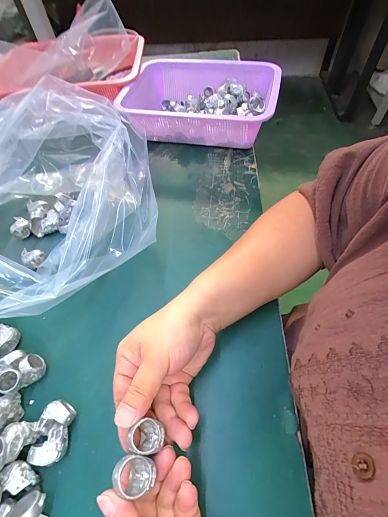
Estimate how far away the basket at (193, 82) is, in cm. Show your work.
Edge pixels: (114, 101), (276, 106)
Physical size: about 29.2 cm
Size in pixels = sqrt((276 - 114)^2 + (106 - 101)^2) = 162 px
Focal length: about 270 px
Depth = focal length * physical size / size in pixels = 270 * 29.2 / 162 = 48.7 cm
